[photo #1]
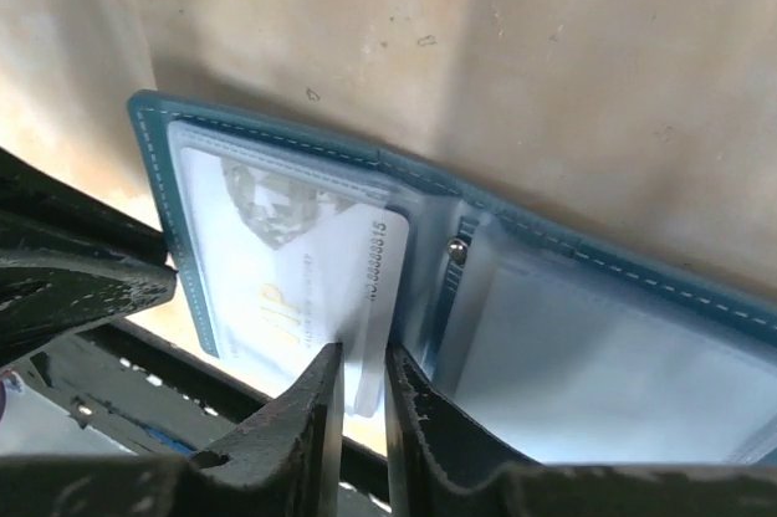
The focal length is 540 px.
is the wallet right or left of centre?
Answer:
Right
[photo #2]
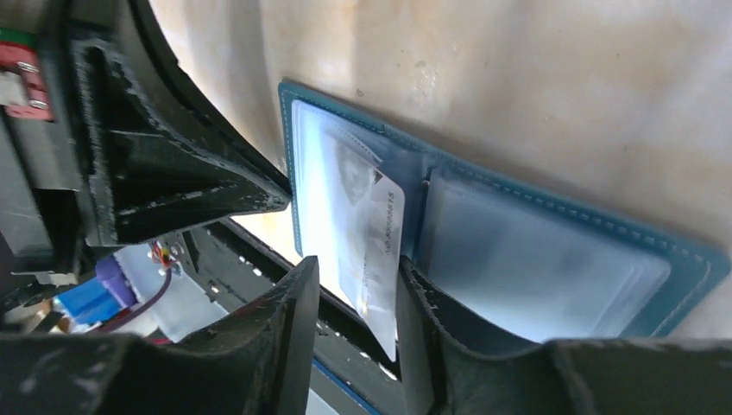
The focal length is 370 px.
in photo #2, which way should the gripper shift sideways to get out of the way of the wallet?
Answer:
Left
